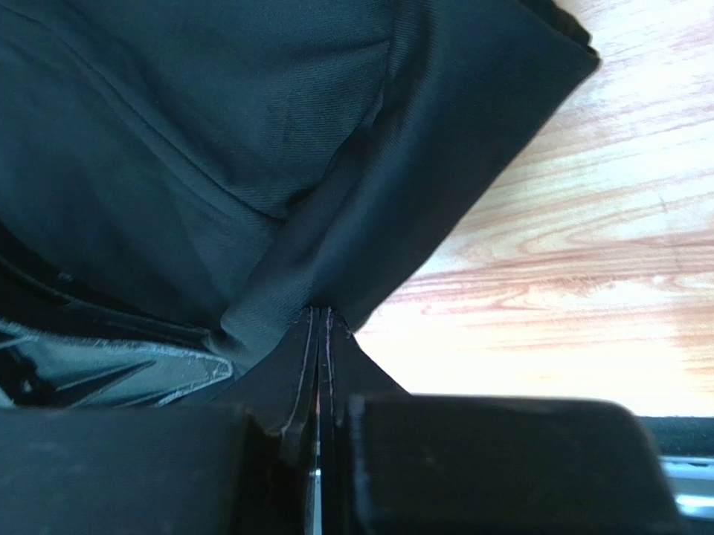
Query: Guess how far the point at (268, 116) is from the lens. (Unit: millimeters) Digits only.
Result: 169
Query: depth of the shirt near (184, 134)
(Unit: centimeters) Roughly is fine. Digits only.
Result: 18
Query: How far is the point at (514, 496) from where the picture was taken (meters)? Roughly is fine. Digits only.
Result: 0.03
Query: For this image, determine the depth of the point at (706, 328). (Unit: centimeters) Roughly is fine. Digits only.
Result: 16
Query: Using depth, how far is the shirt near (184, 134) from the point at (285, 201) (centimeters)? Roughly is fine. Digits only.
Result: 5
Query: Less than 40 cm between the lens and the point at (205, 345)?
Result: Yes.
